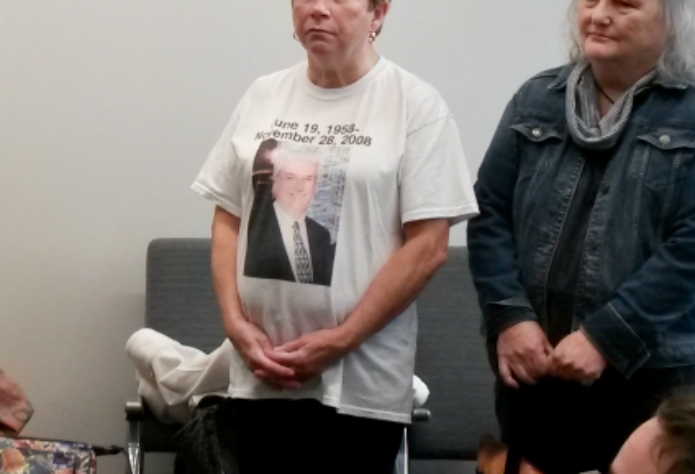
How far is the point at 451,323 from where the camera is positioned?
3674 mm

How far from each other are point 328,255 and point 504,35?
4.84 feet

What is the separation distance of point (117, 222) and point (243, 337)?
121 cm

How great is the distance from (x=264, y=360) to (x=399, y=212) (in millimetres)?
385

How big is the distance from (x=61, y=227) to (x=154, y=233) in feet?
0.84

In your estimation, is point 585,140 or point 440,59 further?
point 440,59

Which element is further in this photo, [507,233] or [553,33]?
[553,33]

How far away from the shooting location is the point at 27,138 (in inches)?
149

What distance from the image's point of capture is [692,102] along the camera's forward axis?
2602 mm

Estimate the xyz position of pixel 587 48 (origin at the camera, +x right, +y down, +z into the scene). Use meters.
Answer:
(0.43, -0.34, 2.64)

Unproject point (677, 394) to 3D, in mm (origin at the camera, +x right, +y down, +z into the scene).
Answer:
(377, 181, 1675)

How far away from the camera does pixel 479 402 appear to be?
3670 mm

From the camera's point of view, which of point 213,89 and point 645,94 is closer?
point 645,94

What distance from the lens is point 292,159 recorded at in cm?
270

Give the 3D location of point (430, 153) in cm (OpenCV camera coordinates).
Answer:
(16, -16, 271)

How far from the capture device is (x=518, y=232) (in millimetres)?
2735

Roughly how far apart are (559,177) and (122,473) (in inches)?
70.3

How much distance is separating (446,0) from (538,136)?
1299mm

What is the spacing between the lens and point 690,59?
2625 mm

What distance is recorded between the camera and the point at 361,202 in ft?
8.82

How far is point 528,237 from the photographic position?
270 cm
